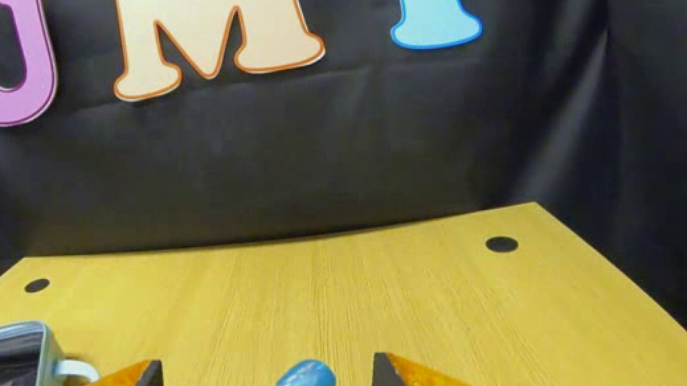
Camera distance of the point at <15, 319> in millimetres? Answer in a sentence.
The point at <15, 319> is at a depth of 539mm.
Camera distance of the point at <342, 24> in millimetres? Answer in a sentence.
The point at <342, 24> is at a depth of 693mm.
Camera distance of the point at <272, 12> in millimetres? Answer in a sentence.
The point at <272, 12> is at a depth of 666mm.
Camera distance of the point at <387, 304> in millimetres? Answer in a sentence.
The point at <387, 304> is at a depth of 566mm.
Camera distance of the point at <516, 212> in millimetres? Answer in a sentence.
The point at <516, 212> is at a depth of 796mm.
Camera distance of the point at <301, 272> in millimetres? Answer in a sentence.
The point at <301, 272> is at a depth of 670mm.
Work out how far the point at <516, 212> is from the point at <348, 329>. Give it in millimetres. Answer in a sentence.
As the crow flies, the point at <516, 212> to the point at <348, 329> is 459mm.
I want to know how far the point at <15, 319> is from the point at <342, 24>. Give it in millimetres. Answer in a sentence.
The actual distance between the point at <15, 319> and the point at <342, 24> is close to 821mm.
